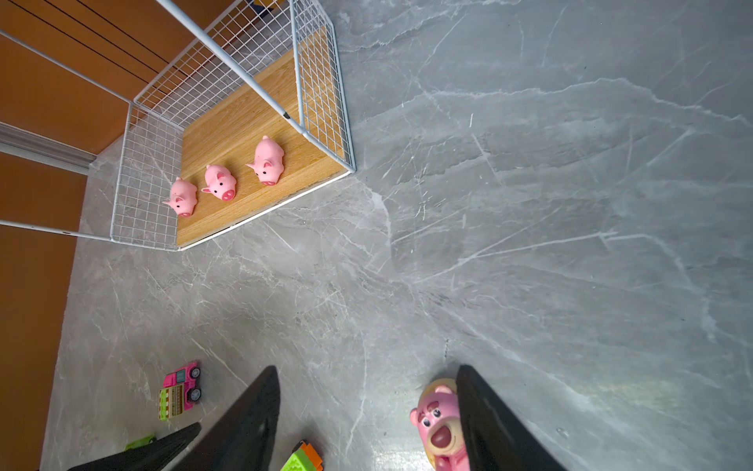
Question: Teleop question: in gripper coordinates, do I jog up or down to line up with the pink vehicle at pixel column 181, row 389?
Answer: Down

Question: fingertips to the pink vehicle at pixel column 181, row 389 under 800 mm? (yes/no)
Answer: Yes

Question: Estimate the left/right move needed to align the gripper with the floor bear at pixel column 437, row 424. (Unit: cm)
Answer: Right 4.6 cm

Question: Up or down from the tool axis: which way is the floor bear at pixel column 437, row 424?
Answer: Down

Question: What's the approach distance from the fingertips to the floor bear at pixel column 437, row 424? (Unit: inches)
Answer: Roughly 1.3 in

